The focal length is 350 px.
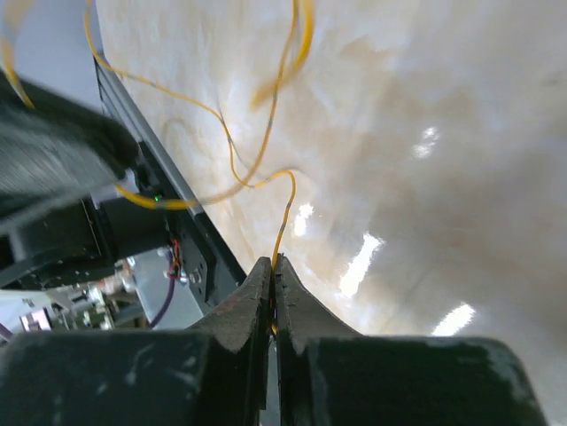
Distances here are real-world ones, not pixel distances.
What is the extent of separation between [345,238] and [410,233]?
0.117 ft

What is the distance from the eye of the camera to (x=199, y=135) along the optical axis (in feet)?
0.86

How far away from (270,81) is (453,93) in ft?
0.31

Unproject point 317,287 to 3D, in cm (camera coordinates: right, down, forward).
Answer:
(1.8, 3.8, 18.5)

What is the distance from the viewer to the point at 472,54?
0.09 m

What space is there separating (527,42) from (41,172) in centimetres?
12.2

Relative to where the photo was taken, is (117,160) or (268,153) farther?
(268,153)

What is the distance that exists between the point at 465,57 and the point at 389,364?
0.09 m

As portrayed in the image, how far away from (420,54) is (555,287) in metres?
0.07

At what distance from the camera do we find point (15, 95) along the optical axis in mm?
81

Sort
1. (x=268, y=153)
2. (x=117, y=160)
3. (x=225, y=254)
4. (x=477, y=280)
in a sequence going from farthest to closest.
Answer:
(x=225, y=254) → (x=268, y=153) → (x=477, y=280) → (x=117, y=160)

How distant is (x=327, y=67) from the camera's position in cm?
13.4

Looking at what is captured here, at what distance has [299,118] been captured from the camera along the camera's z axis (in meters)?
0.16

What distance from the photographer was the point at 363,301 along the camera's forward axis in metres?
0.16

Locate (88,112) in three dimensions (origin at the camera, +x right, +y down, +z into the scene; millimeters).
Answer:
(-49, -26, 86)

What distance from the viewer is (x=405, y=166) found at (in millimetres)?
117

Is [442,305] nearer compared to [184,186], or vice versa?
[442,305]

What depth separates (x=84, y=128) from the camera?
0.08 meters

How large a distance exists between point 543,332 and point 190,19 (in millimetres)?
241

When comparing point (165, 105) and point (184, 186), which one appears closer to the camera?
point (165, 105)

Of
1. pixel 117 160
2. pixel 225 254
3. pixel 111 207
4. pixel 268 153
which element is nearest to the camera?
pixel 117 160

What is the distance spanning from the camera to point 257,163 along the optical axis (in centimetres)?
20.2

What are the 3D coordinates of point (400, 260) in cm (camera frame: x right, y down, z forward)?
(4.4, 1.7, 13.1)
